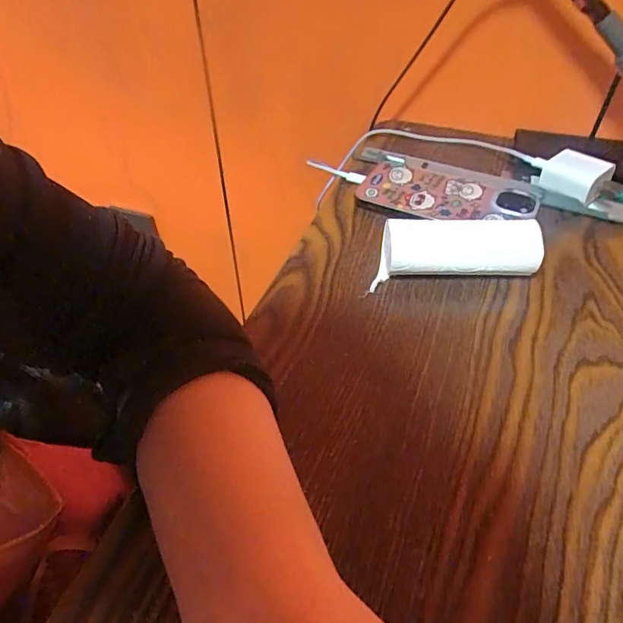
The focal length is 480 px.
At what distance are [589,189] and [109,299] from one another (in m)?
0.355

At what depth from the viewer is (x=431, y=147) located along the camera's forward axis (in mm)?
469

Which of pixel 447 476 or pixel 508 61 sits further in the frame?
pixel 508 61

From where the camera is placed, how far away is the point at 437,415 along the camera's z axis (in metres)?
0.271

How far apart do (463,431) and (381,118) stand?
31.8 centimetres

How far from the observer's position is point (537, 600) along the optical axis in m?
0.206

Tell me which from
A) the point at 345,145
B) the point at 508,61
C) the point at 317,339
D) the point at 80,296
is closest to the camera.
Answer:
the point at 80,296

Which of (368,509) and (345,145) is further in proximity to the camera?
(345,145)

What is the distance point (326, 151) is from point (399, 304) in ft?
1.033

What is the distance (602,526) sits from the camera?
22.8cm

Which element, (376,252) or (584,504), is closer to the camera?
(584,504)

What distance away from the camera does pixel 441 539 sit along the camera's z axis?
224mm

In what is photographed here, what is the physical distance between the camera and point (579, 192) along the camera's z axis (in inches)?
14.74

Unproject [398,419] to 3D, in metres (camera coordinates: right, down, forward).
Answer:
(0.049, 0.061, 0.269)

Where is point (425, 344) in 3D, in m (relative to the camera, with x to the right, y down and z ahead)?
(0.073, 0.021, 0.305)

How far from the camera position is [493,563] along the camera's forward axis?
216 mm

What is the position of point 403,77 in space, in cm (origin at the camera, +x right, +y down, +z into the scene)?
(7.7, -19.5, 39.9)

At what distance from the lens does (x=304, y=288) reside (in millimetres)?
344

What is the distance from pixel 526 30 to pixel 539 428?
33.9 centimetres

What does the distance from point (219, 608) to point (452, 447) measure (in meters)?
0.156

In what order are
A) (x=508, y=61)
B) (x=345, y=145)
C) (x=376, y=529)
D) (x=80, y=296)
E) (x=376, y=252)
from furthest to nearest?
1. (x=345, y=145)
2. (x=508, y=61)
3. (x=376, y=252)
4. (x=80, y=296)
5. (x=376, y=529)

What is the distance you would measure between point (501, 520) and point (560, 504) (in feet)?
0.106

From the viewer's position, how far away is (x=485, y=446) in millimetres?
257
